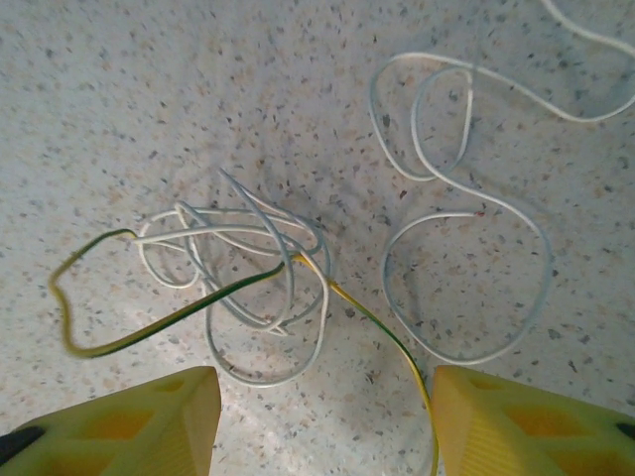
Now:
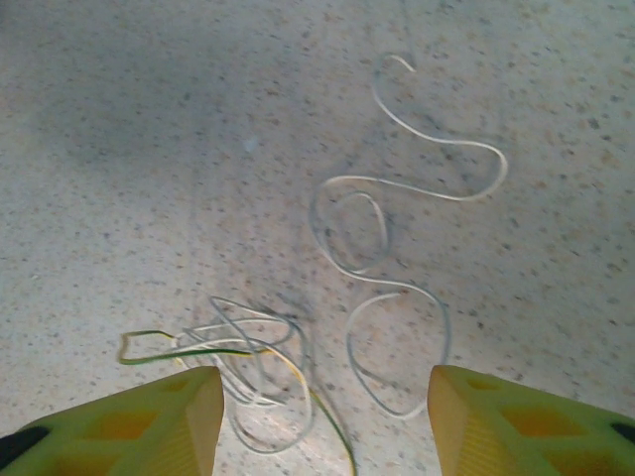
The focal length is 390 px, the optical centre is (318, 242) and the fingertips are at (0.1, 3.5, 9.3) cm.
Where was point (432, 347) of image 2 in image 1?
[491, 287]
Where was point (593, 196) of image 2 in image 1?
out of view
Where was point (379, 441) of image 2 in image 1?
[400, 387]
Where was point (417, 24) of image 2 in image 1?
out of view
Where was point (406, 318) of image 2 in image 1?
[466, 248]
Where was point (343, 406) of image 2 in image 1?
[363, 338]
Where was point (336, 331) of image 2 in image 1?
[372, 247]
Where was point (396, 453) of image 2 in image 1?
[418, 403]
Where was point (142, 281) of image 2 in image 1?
[99, 129]
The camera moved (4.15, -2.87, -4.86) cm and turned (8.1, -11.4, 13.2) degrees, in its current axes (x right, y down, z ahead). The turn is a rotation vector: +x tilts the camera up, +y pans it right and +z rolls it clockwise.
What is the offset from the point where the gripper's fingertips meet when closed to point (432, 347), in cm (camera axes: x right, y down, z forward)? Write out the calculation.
In image 1: (491, 287)
Lens distortion: small
With the camera's turn undone = (491, 287) rotated by (-8.1, 11.4, -13.2) degrees = (613, 296)
Shift in x = 613 − 432 = 181 px
Pixels from centre = 613 − 318 = 295 px
Depth = (focal length × move right − pixels from centre × move ahead) ÷ shift = (390 × 4.15 − 295 × (-4.86)) ÷ 181 = (1618.5 − (-1433.7)) ÷ 181 = 3052.2 ÷ 181 = 16.9 cm
Right of the camera = (x − centre x) × depth ÷ focal length = (432 − 318) × 16.9 ÷ 390 = 4.9 cm
Down from the camera = (y − centre y) × depth ÷ focal length = (347 − 242) × 16.9 ÷ 390 = 4.5 cm
Offset = (right, down, depth) − fingertips = (4.9, 4.5, 16.9) − (0.1, 3.5, 9.3) = (4.8, 1.0, 7.6) cm
Between the fingers? no
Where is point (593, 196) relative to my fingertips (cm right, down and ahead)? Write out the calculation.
In image 1: out of view, so can't triangulate
Depth ≈ 15.5 cm
Right of the camera ≈ 11.1 cm
Down from the camera ≈ -1.8 cm
Offset = (right, down, depth) − fingertips = (11.1, -1.8, 15.5) − (0.1, 3.5, 9.3) = (11.0, -5.3, 6.2) cm
Between the fingers? no
